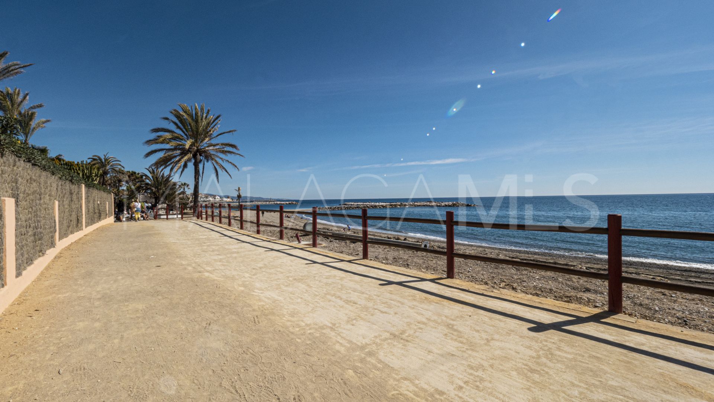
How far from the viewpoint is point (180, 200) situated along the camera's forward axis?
39750 millimetres

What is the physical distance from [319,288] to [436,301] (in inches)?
65.0

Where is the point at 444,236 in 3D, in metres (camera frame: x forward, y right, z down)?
(24.11, 6.99, 2.85)

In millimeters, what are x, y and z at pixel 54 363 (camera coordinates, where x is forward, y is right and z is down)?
(2389, -2384, 1281)

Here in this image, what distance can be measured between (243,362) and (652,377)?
9.86 ft

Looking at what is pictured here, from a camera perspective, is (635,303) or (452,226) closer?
(452,226)

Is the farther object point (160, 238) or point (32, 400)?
point (160, 238)

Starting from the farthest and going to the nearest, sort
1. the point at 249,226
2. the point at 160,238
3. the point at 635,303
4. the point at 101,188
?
the point at 249,226
the point at 101,188
the point at 160,238
the point at 635,303

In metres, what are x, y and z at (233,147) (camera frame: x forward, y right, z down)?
(23.06, -9.37, -4.06)

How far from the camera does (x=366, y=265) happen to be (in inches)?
233

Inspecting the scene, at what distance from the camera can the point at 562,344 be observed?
2.65 meters

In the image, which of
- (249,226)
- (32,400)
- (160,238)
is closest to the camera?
(32,400)

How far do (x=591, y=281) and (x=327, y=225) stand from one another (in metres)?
25.3

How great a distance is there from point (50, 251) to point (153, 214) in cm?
2553

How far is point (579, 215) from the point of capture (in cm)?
4644

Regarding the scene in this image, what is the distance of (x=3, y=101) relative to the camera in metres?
17.5

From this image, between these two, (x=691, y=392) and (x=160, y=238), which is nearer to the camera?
(x=691, y=392)

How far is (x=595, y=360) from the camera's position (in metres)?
2.39

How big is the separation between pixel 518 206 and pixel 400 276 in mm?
84076

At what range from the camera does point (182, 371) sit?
2.29 m

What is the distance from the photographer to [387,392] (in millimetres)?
2029

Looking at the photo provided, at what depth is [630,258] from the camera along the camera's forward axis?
1424cm

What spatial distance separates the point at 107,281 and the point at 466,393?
5556 mm
